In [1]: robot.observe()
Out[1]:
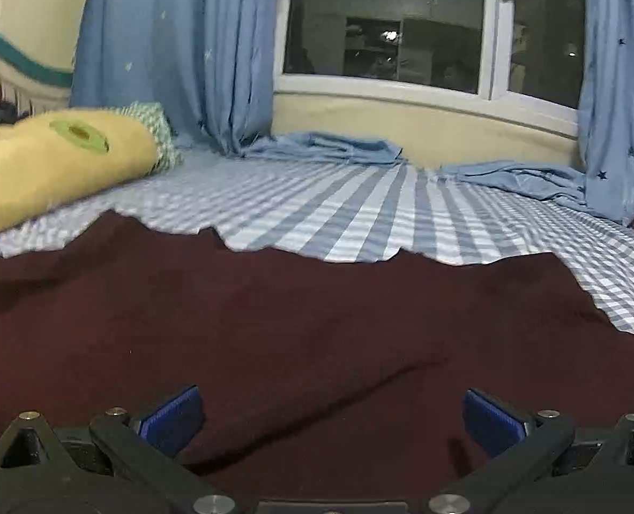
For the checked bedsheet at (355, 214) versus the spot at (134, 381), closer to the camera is the spot at (134, 381).
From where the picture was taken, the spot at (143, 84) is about 1427 mm away.
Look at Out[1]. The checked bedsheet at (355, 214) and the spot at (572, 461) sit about 583 mm from each other.
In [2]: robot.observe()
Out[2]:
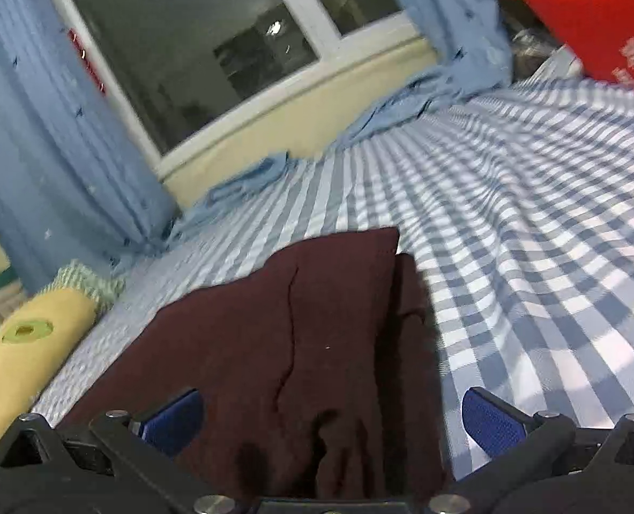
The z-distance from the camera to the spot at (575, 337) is 181 mm.
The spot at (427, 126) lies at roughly 894 mm from the camera.
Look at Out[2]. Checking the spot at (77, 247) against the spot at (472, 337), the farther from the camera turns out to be the spot at (77, 247).
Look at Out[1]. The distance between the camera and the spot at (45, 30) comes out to 1151 mm.
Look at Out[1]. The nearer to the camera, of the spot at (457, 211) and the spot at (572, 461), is the spot at (572, 461).
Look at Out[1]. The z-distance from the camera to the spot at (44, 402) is 152 mm.
